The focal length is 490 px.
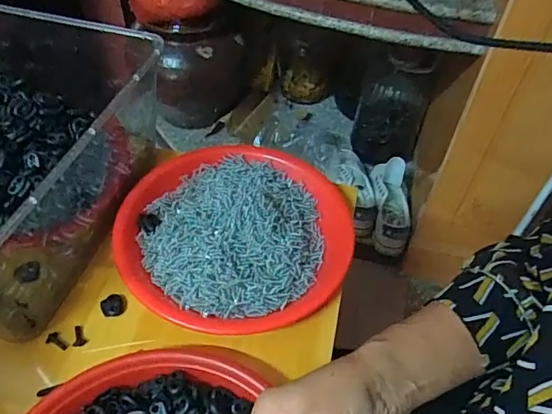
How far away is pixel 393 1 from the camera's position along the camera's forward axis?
71.4cm

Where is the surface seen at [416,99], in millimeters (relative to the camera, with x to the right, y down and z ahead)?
(327, -251, 1133)

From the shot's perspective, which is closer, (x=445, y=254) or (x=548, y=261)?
(x=548, y=261)

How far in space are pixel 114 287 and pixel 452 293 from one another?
0.296 meters

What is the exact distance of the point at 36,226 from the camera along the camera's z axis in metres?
0.447

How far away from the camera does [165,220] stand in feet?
1.598

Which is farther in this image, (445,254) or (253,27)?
(253,27)

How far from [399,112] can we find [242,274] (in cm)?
84.7

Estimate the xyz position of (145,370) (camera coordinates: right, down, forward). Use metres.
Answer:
(-0.104, 0.130, 0.389)

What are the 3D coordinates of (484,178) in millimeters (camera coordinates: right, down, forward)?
(366, -51, 853)

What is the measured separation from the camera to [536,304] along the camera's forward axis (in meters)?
0.368

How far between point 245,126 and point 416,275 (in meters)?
0.628

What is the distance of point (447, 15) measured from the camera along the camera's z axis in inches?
27.21

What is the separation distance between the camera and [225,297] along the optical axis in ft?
1.408

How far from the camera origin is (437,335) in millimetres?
347

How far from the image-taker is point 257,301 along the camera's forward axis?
0.434 m

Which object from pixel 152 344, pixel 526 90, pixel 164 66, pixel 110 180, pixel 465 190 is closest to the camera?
pixel 152 344

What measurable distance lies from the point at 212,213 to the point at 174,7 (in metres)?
0.719

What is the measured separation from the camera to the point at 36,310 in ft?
1.369

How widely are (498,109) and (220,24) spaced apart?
66.1cm

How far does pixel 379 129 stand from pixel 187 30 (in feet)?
1.680

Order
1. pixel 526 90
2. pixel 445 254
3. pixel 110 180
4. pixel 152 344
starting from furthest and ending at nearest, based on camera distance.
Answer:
pixel 445 254
pixel 526 90
pixel 110 180
pixel 152 344

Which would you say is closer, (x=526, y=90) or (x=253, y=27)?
(x=526, y=90)
